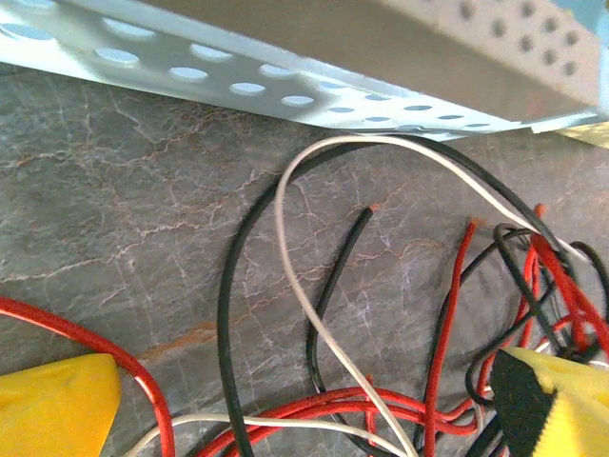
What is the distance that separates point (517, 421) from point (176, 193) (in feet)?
0.330

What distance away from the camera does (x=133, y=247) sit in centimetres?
9.8

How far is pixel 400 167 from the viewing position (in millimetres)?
155

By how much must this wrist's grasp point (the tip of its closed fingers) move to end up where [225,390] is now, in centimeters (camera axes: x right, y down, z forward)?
(-2.3, 1.3, 1.6)

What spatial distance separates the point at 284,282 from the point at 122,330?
50 mm

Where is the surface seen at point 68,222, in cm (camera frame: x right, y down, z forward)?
(-5.6, -0.2, 9.0)

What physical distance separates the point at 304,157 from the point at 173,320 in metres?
0.067

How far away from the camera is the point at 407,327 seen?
6.19 inches

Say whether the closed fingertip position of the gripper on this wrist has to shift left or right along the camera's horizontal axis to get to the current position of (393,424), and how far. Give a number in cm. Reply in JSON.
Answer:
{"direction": "right", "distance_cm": 3.2}

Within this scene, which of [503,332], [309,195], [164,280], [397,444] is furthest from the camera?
[503,332]

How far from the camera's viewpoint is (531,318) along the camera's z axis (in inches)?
8.06

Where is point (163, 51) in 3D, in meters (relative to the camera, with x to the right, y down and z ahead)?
(-0.026, -0.034, 0.071)

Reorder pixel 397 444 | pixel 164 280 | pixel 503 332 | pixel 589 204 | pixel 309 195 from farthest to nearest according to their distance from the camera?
pixel 589 204 > pixel 503 332 > pixel 397 444 > pixel 309 195 > pixel 164 280

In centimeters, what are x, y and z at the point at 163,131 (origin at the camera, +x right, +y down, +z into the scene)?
(-3.7, -2.7, 10.2)

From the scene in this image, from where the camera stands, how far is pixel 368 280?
0.474 ft

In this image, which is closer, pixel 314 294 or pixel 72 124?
pixel 72 124

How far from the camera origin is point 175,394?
0.104 meters

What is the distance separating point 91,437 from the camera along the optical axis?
83 millimetres

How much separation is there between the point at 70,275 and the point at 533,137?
24.1 cm

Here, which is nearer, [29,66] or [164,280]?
[29,66]

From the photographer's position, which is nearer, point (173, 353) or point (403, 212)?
point (173, 353)

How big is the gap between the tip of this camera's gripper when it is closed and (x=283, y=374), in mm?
33

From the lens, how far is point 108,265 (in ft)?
0.310

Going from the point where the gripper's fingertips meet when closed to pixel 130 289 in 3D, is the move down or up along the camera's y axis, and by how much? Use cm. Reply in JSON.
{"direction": "up", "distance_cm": 1.9}

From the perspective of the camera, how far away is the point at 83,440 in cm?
8.0

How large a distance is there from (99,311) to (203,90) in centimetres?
6.1

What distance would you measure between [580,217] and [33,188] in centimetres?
30.7
